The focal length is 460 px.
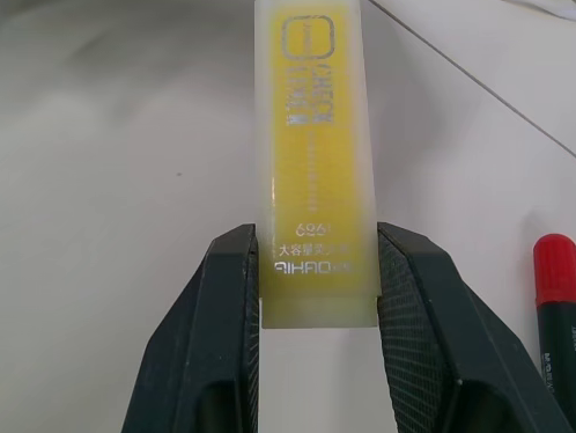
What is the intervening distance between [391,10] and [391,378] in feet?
0.768

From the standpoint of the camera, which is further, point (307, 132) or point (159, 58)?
point (159, 58)

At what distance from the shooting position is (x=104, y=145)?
18.2 cm

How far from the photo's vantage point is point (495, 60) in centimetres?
25.8

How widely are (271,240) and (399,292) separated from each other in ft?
0.085

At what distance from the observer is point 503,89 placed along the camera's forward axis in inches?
9.77

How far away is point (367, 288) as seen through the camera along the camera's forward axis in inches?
3.46

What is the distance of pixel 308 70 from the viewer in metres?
0.096

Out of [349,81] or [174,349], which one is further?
[349,81]

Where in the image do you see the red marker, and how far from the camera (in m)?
(575,352), 0.171 m

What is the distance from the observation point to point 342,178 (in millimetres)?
90

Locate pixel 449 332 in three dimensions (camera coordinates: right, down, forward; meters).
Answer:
(0.022, 0.016, 0.063)

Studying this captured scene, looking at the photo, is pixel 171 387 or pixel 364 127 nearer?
pixel 171 387

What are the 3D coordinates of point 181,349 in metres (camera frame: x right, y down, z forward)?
(-0.015, 0.018, 0.063)

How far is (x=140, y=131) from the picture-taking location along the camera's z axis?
0.614 ft

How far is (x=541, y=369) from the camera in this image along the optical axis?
0.177 meters

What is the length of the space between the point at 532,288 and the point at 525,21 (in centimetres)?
17.8

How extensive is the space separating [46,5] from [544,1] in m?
0.295
